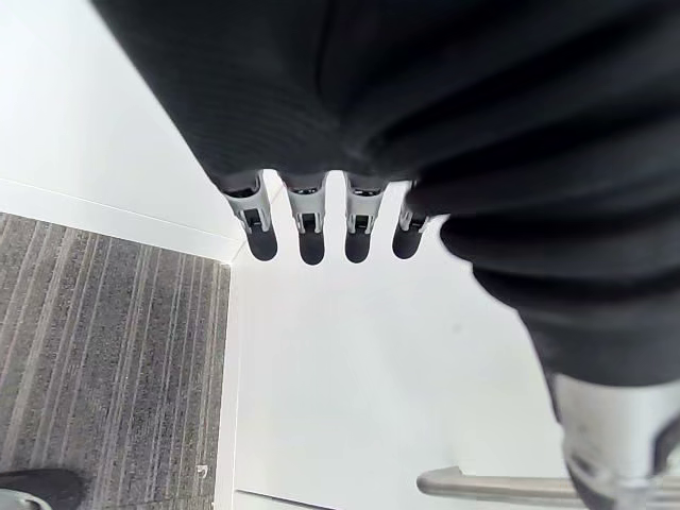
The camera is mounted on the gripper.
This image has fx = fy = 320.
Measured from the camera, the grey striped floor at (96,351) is 495 mm away.
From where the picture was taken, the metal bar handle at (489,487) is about 175 mm away.
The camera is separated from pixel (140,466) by 474 mm.
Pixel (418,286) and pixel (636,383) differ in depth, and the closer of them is pixel (636,383).
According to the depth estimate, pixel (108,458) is 457 mm from the camera.
